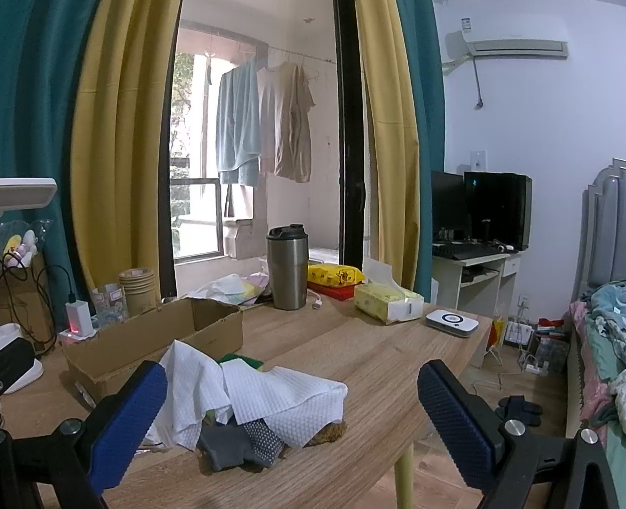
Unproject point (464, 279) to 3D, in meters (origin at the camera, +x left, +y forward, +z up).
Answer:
(-0.684, 1.263, -0.105)

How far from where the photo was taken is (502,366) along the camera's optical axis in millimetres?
1632

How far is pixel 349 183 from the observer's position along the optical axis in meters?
1.271

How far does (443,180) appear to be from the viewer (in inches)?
62.12

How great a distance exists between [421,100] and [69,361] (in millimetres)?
1295

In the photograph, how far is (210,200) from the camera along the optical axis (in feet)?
6.976

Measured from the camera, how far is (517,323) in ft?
5.832

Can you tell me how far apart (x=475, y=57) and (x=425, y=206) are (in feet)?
5.423

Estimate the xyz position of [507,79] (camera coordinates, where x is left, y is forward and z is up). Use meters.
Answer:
(-1.413, 1.617, 1.263)

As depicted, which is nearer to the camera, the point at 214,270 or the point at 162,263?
the point at 162,263

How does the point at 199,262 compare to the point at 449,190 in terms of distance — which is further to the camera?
the point at 199,262

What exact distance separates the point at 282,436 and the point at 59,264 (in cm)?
51.6

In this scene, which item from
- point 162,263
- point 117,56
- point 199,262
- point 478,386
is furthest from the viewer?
point 199,262

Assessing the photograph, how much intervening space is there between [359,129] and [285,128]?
566 millimetres

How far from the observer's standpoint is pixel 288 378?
1.087 ft

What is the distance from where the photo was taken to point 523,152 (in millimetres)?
1655

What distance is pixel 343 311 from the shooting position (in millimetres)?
634

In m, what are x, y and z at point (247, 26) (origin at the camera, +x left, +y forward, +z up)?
(0.311, 1.249, 1.190)

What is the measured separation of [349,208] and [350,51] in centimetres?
74.2

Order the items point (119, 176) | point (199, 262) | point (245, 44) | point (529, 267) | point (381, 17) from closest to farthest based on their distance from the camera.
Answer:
point (119, 176) → point (381, 17) → point (245, 44) → point (529, 267) → point (199, 262)

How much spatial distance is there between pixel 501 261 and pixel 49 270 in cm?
184.4

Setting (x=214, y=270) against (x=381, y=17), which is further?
(x=214, y=270)

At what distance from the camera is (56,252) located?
1.416 ft
